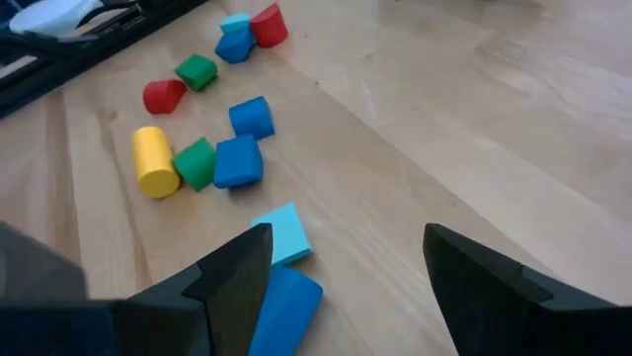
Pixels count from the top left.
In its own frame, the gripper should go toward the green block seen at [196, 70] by 0.13 m to the left and 0.05 m up.
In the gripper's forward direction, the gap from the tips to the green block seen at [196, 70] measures 0.24 m.
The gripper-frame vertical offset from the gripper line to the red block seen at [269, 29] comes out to 0.09 m up.
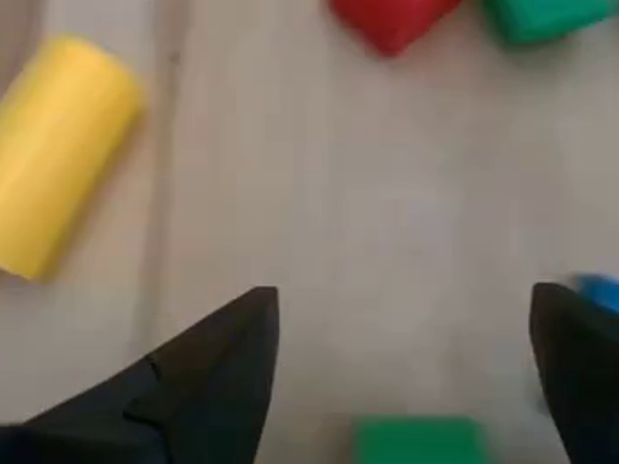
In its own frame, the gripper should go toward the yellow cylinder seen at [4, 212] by 0.10 m to the left and 0.01 m up.
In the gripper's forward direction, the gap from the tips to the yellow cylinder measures 0.04 m.
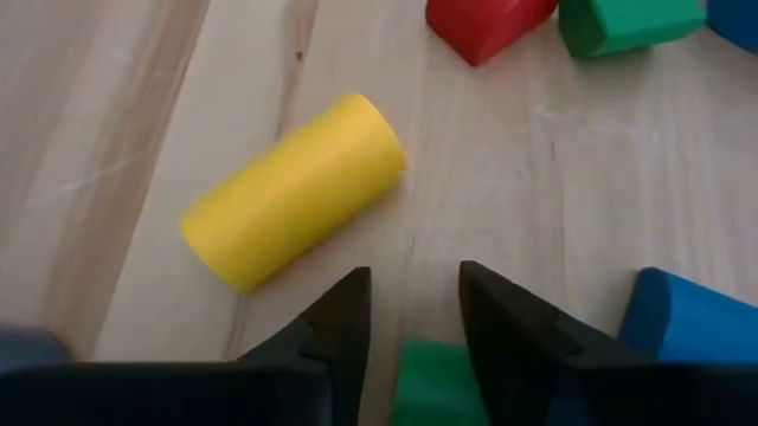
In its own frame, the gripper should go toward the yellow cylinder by 0.03 m to the left and 0.03 m up.
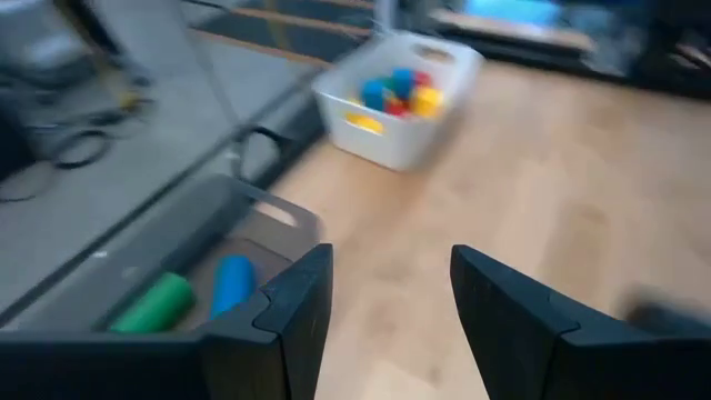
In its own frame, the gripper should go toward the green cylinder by 0.17 m to the left and 0.13 m down.
